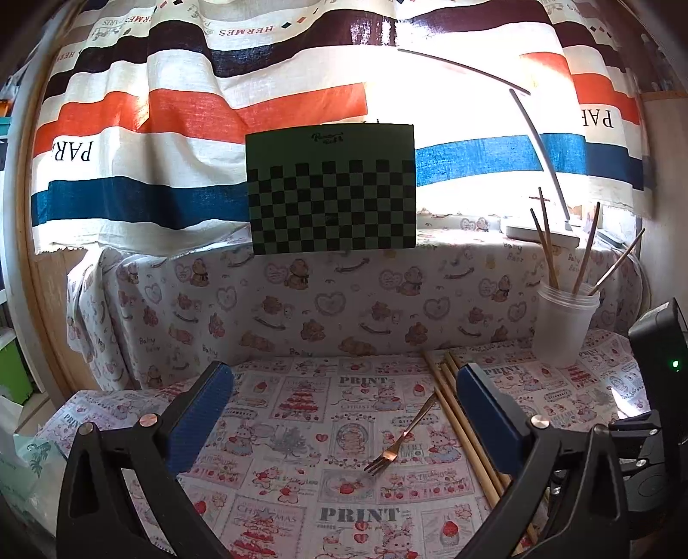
[request] What's the length of the vector from the surface at 505,232 to the surface at 454,299? Use a full sentence.
[reply] The estimated distance from the surface at 454,299 to the surface at 505,232 is 0.143 metres.
[request] What's the length of the vector from the surface at 384,462 to the surface at 205,392? Use a full sentence.
[reply] The estimated distance from the surface at 205,392 to the surface at 384,462 is 0.163 metres.
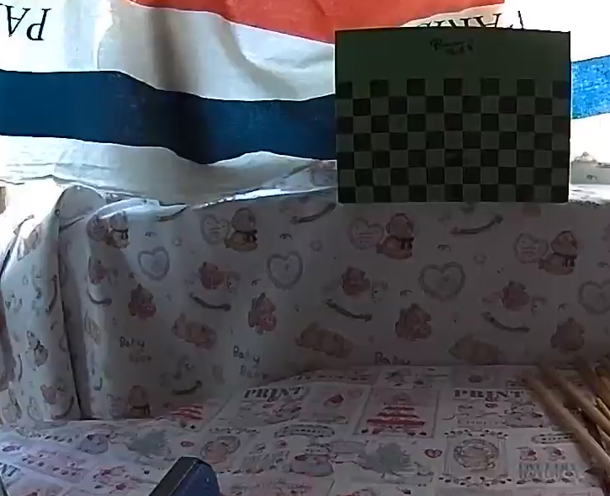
[request] What's the length of the vector from the surface at 159,400 to the surface at 397,143? Use a full sentence.
[reply] The estimated distance from the surface at 397,143 to the surface at 159,400 is 0.329 metres.
[request] What's the length of the vector from the surface at 221,282 to the surface at 326,186? Use a full sentence.
[reply] The estimated distance from the surface at 326,186 to the surface at 221,282 is 0.125 metres.
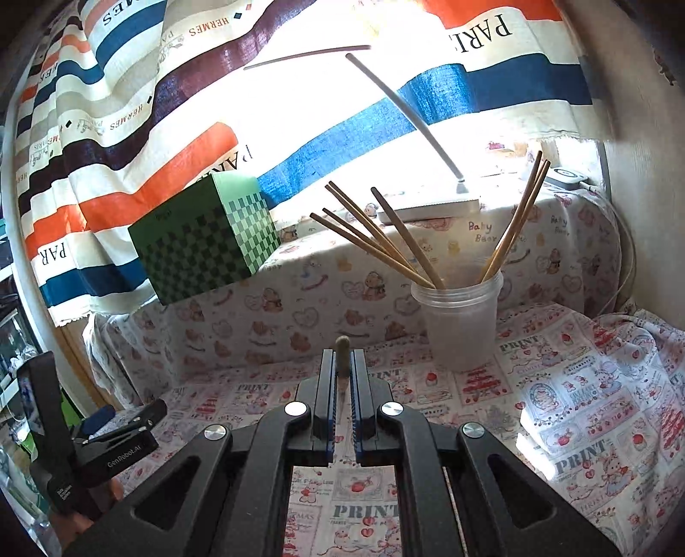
[request] What's the length of the vector from the surface at 284,149 to the surface at 417,447? Use a full sentence.
[reply] The estimated distance from the surface at 417,447 to the surface at 284,149 is 0.426 metres.
[request] What's the length of the vector from the surface at 463,194 to the surface at 216,187? Use a full sentence.
[reply] The estimated distance from the surface at 216,187 to the surface at 463,194 is 0.279 metres.
